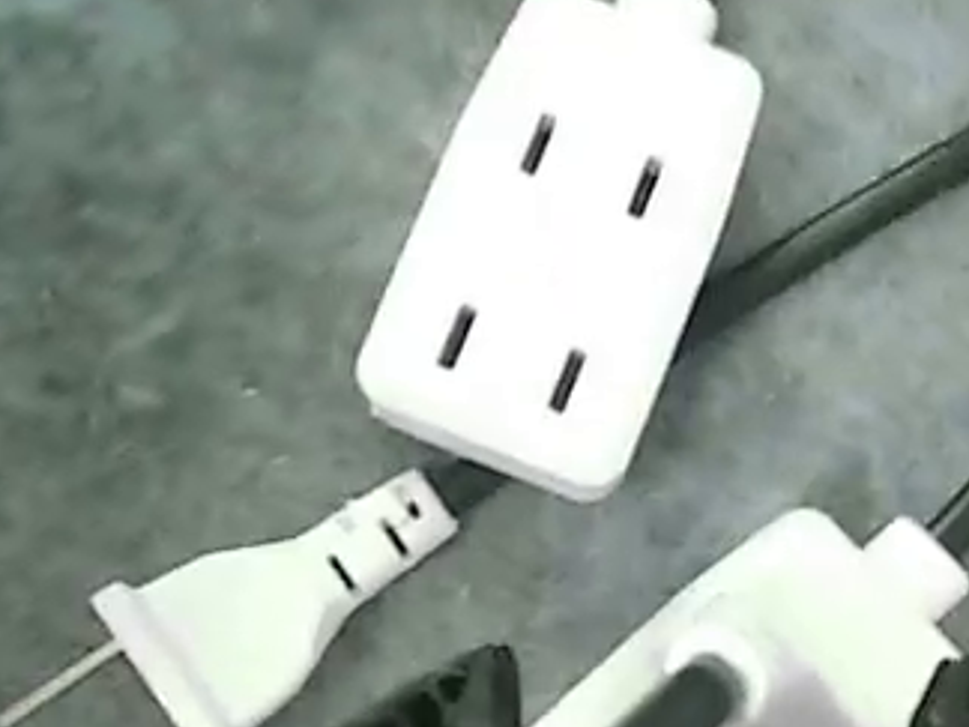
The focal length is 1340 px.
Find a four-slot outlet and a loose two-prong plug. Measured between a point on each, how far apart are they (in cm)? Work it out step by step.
Four-slot outlet: pixel (557, 237), depth ≈ 13.9 cm
Loose two-prong plug: pixel (249, 632), depth ≈ 14.9 cm
Offset across the image ≈ 5.4 cm
Depth offset = 14.9 - 13.9 = 1.0 cm
Straight-line distance = √(offset across the image² + depth offset²) = √(5.4² + 1.0²) = 5.5 cm
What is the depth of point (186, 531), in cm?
15.9
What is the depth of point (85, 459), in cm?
15.8
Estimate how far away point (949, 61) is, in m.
0.16
